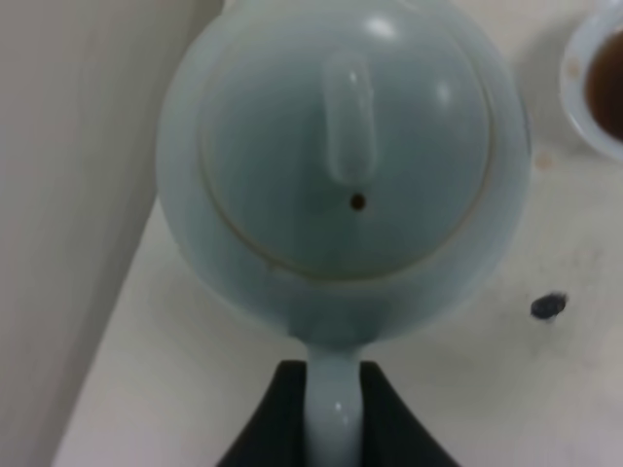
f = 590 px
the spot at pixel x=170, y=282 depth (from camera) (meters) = 0.296
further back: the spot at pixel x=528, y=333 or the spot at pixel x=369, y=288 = spot at pixel x=528, y=333
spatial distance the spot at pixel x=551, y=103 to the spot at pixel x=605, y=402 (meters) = 0.110
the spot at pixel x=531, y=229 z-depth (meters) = 0.222
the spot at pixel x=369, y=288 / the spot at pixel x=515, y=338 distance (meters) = 0.079
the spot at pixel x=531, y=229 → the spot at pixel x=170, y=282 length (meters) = 0.172
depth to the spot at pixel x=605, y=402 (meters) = 0.203
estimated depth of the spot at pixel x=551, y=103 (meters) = 0.225
